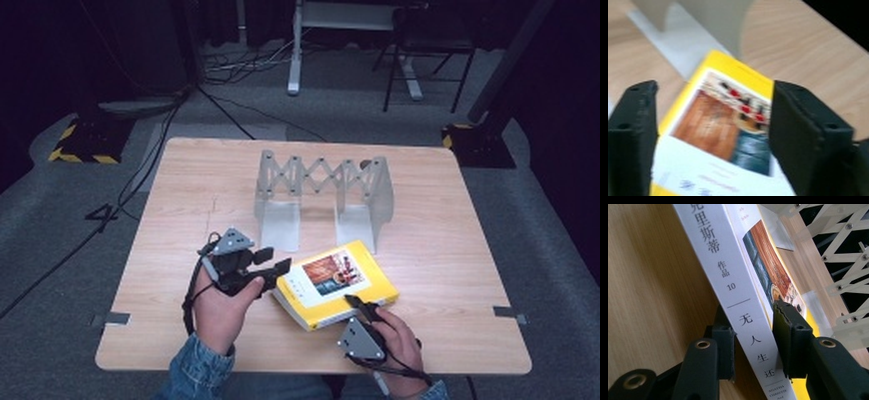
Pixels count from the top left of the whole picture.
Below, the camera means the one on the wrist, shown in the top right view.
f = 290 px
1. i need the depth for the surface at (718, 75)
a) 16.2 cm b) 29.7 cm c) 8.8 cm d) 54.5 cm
b) 29.7 cm
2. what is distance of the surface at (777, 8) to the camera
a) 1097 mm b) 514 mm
b) 514 mm
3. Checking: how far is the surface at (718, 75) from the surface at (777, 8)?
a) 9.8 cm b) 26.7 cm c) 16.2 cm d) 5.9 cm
b) 26.7 cm
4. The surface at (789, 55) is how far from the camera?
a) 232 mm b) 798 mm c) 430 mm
c) 430 mm
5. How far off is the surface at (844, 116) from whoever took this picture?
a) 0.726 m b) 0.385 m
b) 0.385 m
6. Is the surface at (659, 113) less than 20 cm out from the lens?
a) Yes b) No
b) No
